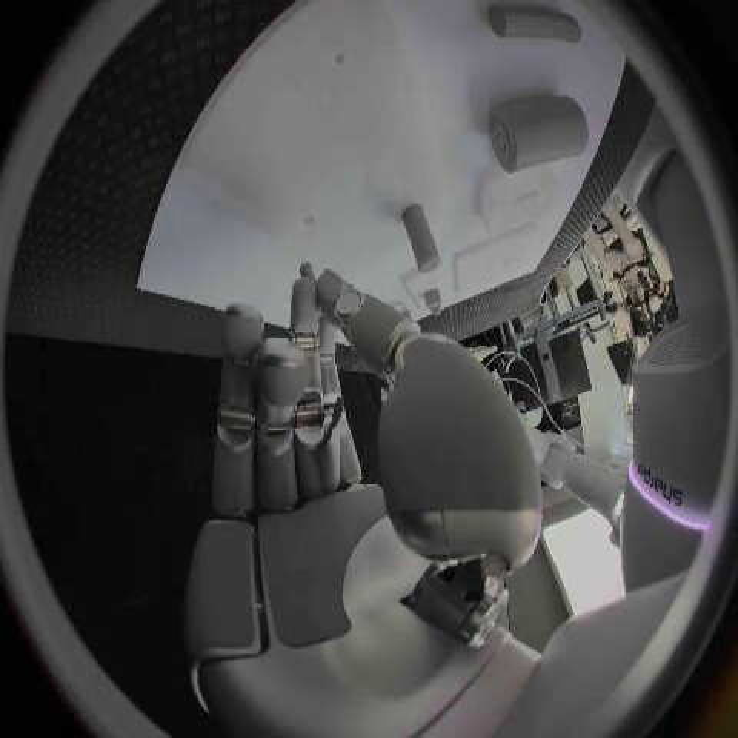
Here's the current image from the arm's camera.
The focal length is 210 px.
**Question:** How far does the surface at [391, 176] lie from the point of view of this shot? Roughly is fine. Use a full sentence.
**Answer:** The range from the camera to the surface at [391, 176] is 102 millimeters.

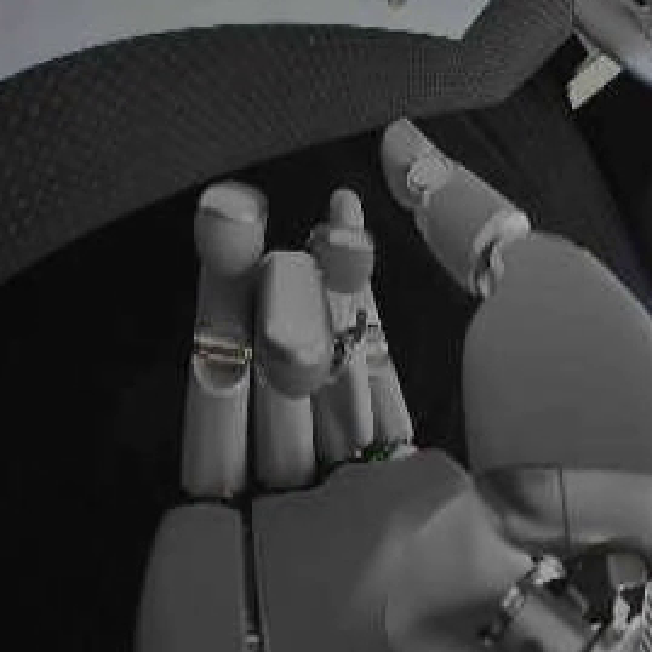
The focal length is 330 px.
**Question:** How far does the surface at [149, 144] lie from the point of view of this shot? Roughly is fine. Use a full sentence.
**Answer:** The range from the camera to the surface at [149, 144] is 190 millimeters.

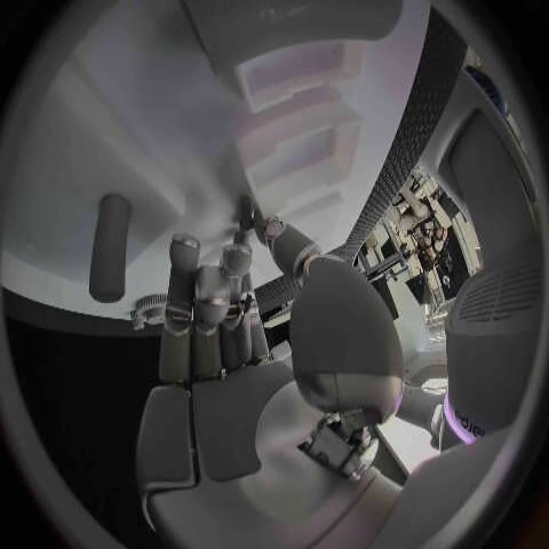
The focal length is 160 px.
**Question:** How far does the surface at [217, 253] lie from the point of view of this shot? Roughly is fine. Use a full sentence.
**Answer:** The range from the camera to the surface at [217, 253] is 148 millimeters.

